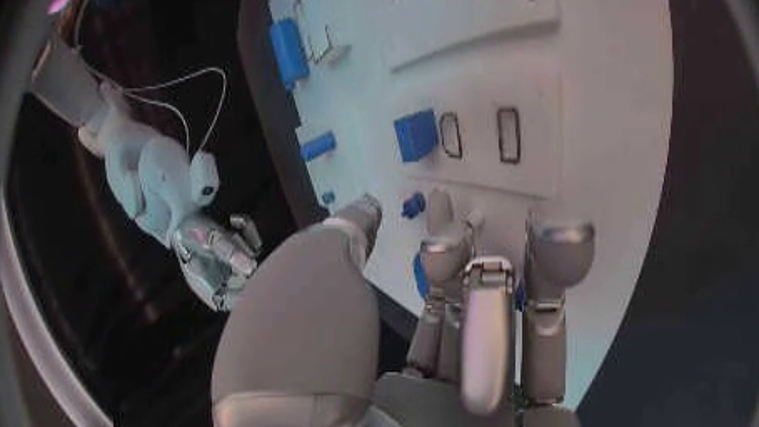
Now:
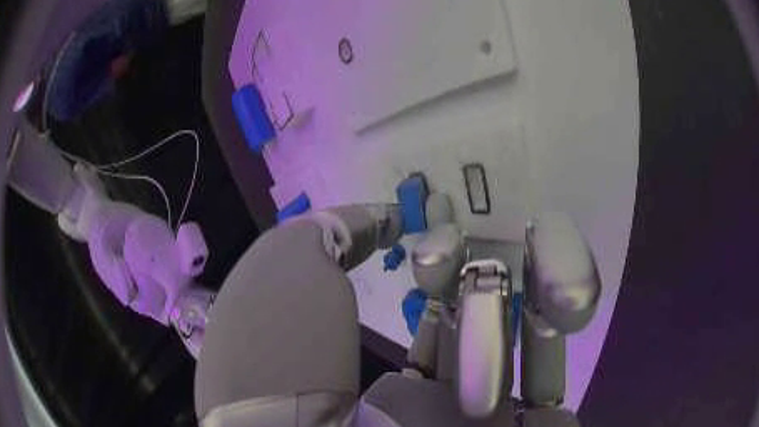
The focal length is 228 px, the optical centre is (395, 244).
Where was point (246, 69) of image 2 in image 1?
[287, 2]
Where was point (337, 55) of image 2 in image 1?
out of view
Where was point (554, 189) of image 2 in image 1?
[585, 149]
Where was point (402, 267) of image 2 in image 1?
[419, 218]
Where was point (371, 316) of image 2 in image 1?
[381, 277]
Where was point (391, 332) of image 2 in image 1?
[400, 294]
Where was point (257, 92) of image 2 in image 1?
[296, 27]
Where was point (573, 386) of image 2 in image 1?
[573, 385]
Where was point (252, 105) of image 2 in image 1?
[289, 40]
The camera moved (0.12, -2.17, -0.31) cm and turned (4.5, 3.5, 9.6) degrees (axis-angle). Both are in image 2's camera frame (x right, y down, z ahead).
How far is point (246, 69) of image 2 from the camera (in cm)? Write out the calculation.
In image 1: (287, 2)
Lens distortion: too large to triangulate
Depth ≈ 20.4 cm
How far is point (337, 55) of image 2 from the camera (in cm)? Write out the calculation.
In image 1: out of view, so can't triangulate
Depth ≈ 12.1 cm
